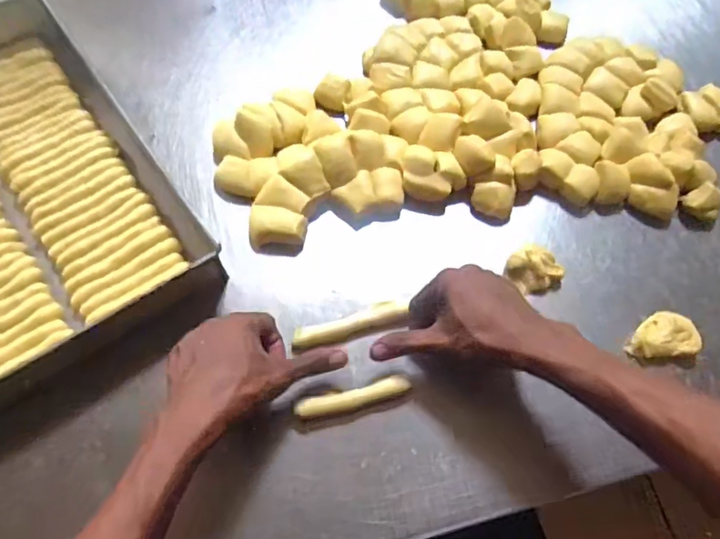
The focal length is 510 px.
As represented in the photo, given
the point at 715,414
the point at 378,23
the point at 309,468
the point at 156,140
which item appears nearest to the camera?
the point at 715,414

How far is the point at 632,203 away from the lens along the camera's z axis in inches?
21.60

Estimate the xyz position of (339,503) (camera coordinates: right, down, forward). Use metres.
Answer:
(-0.017, 0.198, 0.427)

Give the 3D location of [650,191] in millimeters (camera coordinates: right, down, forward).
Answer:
(313, -84, 536)

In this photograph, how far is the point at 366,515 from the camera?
0.42 meters

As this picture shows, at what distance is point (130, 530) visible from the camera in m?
0.30

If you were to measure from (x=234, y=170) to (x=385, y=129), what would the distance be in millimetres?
174

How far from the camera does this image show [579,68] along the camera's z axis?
1.985ft

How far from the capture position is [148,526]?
12.18 inches

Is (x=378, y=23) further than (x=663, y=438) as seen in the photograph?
Yes

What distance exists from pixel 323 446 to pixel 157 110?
423mm

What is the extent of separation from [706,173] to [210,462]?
57.2 centimetres

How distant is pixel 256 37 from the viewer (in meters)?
0.67

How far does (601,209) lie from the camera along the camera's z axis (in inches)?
21.52

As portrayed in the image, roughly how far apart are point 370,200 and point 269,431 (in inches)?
9.67

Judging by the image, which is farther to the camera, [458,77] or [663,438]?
[458,77]

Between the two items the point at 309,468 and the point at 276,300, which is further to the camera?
the point at 276,300

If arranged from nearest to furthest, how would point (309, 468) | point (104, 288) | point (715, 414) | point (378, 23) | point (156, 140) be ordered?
1. point (715, 414)
2. point (309, 468)
3. point (104, 288)
4. point (156, 140)
5. point (378, 23)

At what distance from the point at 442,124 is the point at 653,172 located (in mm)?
231

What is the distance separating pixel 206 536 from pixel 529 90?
57.2cm

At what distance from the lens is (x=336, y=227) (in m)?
0.54

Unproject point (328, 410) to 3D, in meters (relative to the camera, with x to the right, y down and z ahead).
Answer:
(-0.027, 0.122, 0.437)

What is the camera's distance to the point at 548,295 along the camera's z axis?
19.72 inches
